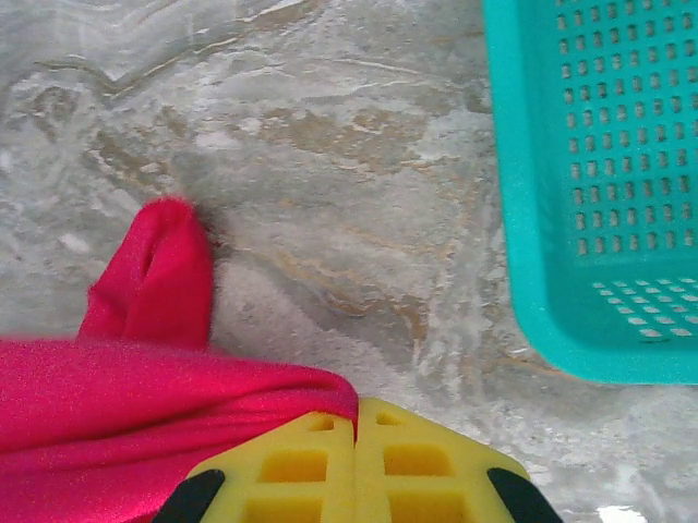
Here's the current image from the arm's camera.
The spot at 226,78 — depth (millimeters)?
About 321 mm.
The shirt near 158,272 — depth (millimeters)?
About 308 mm.
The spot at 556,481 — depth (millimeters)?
About 255 mm.
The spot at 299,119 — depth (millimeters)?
About 304 mm.
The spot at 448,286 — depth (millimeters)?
About 274 mm.
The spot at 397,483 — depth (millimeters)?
About 60 mm.
